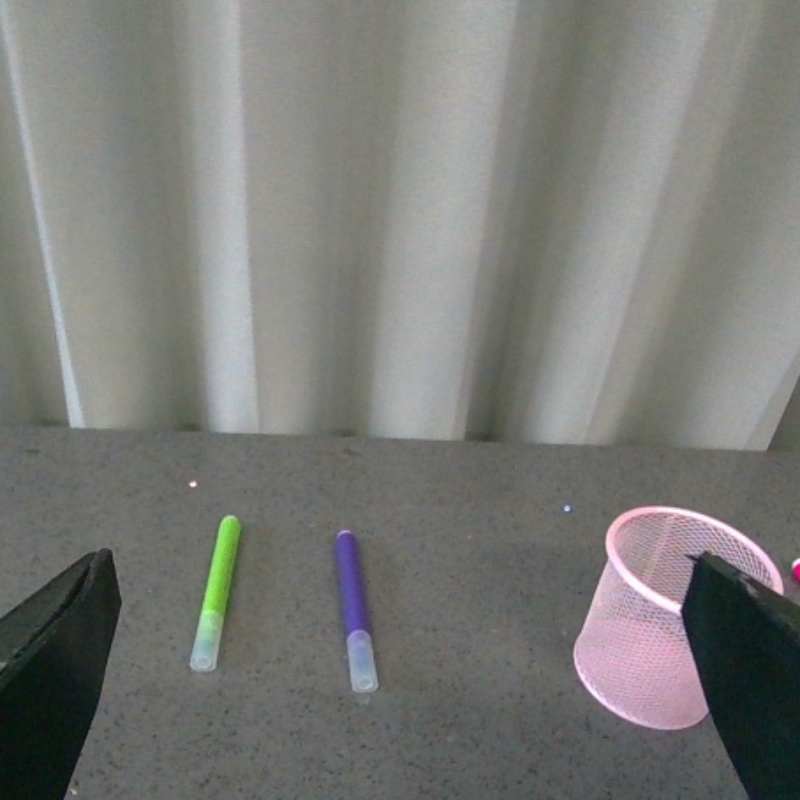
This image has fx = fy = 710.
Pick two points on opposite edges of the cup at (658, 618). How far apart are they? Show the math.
Physical size: about 12.6 cm
Opposite edges: (604, 705), (720, 522)
Apparent size = sqrt((720 - 604)^2 + (705 - 522)^2) = 217 px
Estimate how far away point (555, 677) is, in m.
0.43
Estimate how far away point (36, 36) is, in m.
0.47
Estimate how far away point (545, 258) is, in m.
0.59
